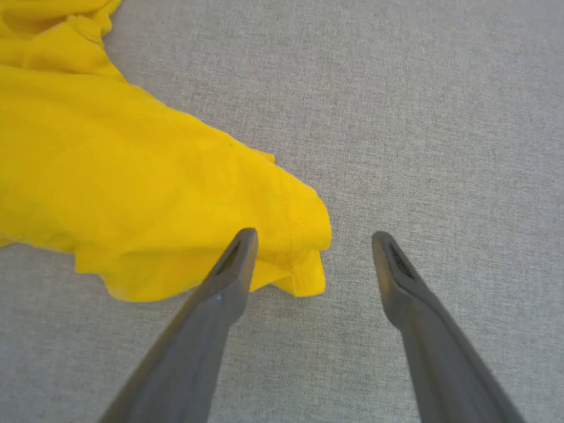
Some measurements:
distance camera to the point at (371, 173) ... 15.7cm
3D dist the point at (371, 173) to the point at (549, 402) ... 15.8cm
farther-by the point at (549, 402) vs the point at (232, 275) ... 5.5cm
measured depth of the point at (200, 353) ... 6.7cm
